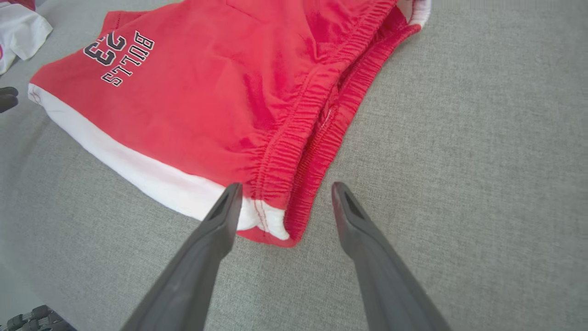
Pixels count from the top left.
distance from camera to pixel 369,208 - 0.128 metres
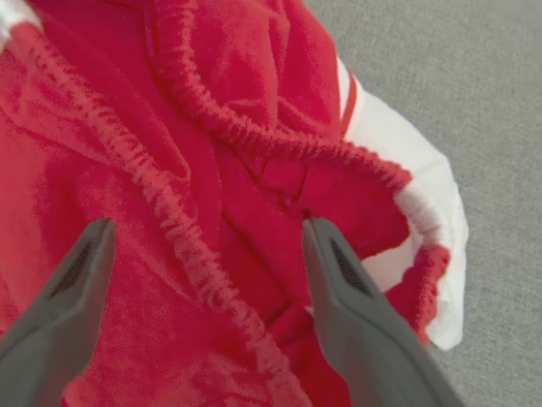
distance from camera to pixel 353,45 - 0.245 metres
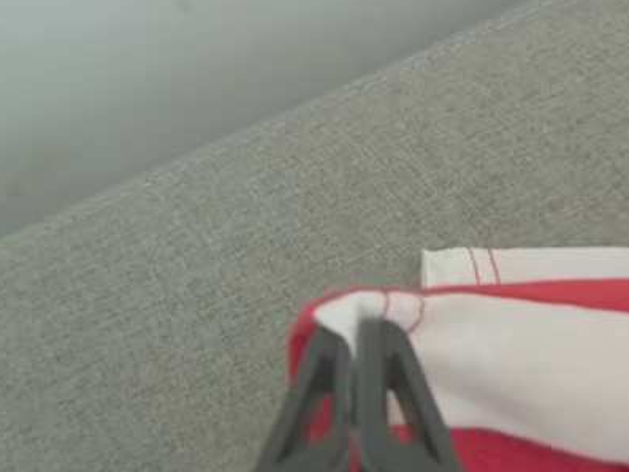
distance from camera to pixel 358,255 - 0.186 metres
